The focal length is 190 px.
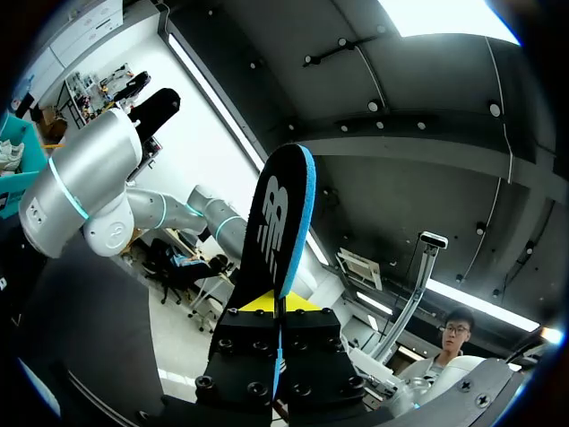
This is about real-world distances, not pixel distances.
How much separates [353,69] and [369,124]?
0.695 meters

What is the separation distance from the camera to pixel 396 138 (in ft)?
5.033

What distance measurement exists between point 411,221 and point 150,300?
3.819 meters

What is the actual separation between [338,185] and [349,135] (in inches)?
58.70

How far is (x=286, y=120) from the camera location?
3.124m

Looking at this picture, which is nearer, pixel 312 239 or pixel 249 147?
pixel 249 147

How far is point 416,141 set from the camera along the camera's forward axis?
1.370 m

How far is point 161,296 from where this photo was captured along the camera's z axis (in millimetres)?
2007

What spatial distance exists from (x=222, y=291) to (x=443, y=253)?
12.928ft

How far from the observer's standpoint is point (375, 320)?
186.13 inches

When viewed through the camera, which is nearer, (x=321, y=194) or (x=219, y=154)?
(x=219, y=154)

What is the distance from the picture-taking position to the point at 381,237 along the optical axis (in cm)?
334.9

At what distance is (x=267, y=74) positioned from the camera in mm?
2513

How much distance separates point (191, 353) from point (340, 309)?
514.3 centimetres

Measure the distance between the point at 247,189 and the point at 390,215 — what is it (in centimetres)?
255.7

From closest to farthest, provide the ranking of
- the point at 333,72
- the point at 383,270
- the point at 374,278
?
the point at 333,72 < the point at 374,278 < the point at 383,270

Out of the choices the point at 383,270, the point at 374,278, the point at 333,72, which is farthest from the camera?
the point at 383,270

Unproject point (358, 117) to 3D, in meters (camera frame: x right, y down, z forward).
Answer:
(0.950, -1.223, 2.071)

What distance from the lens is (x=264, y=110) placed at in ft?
9.539

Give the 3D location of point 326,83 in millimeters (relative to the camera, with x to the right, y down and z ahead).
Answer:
(550, -1688, 2006)

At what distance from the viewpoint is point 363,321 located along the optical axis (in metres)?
5.158

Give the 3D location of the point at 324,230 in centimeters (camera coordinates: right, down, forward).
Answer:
(90.2, 36.9, 416.7)

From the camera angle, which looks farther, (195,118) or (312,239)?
(312,239)
